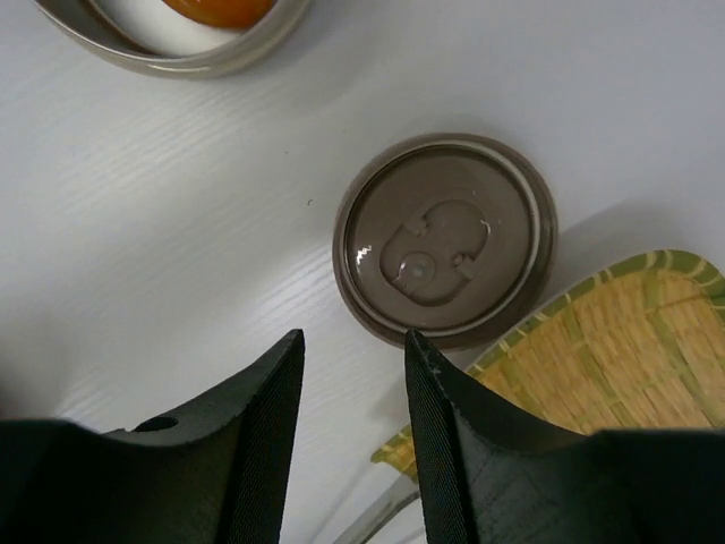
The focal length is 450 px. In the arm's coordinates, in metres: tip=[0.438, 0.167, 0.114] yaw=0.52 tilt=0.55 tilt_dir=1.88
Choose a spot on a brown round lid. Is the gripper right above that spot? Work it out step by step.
Brown round lid: at (446, 231)
Spot straight below the gripper: (331, 256)
Error right in the image ≈ 0.061 m
Error up in the image ≈ 0.014 m
Image right, in the arm's axes = (cos(yaw), sin(yaw)) = (cos(0.52), sin(0.52)) = (0.868, 0.497)
Image up, in the arm's axes = (-sin(yaw), cos(yaw)) = (-0.497, 0.868)
Move = error right × image right + error up × image up = 0.061 × (0.868, 0.497) + 0.014 × (-0.497, 0.868) = (0.046, 0.042) m
Target = tip + move = (0.438, 0.167) + (0.046, 0.042) = (0.484, 0.209) m
Length of the move = √(0.046² + 0.042²) = 0.062 m
Lined up (within 0.02 m)? 0.062 ≥ 0.02, so no
